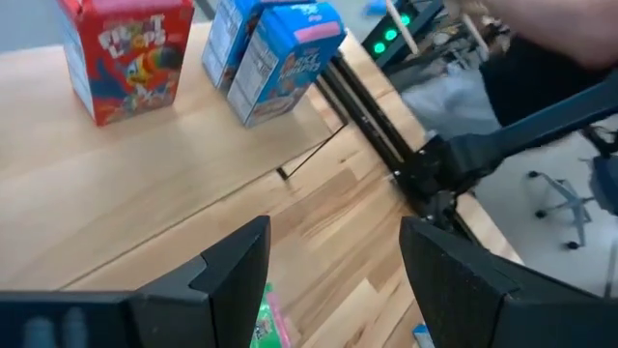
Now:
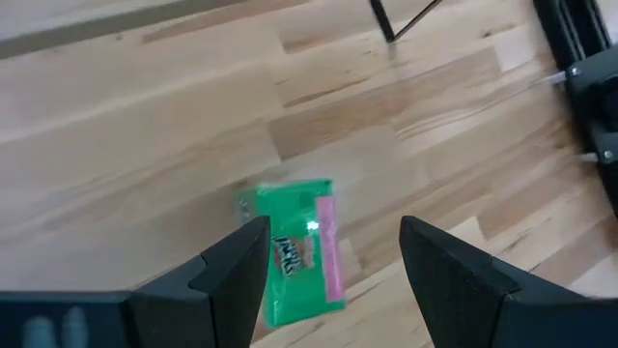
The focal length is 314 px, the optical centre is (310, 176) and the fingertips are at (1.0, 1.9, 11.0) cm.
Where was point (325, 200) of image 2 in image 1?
[270, 294]
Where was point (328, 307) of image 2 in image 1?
out of view
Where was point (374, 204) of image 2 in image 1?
[298, 288]
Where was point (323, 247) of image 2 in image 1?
[275, 320]
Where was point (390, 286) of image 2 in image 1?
[323, 343]
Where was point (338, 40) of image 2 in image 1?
[252, 186]
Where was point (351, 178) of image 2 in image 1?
[280, 274]
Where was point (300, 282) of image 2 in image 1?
[266, 340]
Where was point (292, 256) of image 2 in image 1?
[259, 329]
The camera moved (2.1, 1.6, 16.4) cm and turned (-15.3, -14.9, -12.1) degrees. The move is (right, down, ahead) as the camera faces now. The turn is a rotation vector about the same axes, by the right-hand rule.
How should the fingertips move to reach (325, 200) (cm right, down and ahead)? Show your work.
Match in image 1: (270, 294)
Lens distortion: small
Without the rotation = (270, 294) rotated by (15.3, 14.9, 12.1) degrees = (338, 203)
Shift in x = 338 - 325 = 13 px
Pixels from centre = 338 - 310 = 28 px
Depth = (focal length * move right - pixels from centre * move ahead) / shift = (314 * 2.1 - 28 * 16.4) / 13 = (659.4 - 459.2) / 13 = 200.2 / 13 = 15.4 cm
Right of the camera = (x - centre x) * depth / focal length = (325 - 310) * 15.4 / 314 = 0.7 cm
Down from the camera = (y - centre y) * depth / focal length = (200 - 176) * 15.4 / 314 = 1.2 cm
Offset = (right, down, depth) - fingertips = (0.7, 1.2, 15.4) - (1.0, 1.9, 11.0) = (-0.3, -0.7, 4.4) cm
Between the fingers? no
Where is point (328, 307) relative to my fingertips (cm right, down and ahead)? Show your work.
Match in image 1: out of view, so can't triangulate
Depth by eye ≈ 15.9 cm
Right of the camera = (x - centre x) * depth / focal length = (328 - 310) * 15.9 / 314 = 0.9 cm
Down from the camera = (y - centre y) * depth / focal length = (307 - 176) * 15.9 / 314 = 6.6 cm
Offset = (right, down, depth) - fingertips = (0.9, 6.6, 15.9) - (1.0, 1.9, 11.0) = (-0.1, 4.7, 4.9) cm
Between the fingers? no
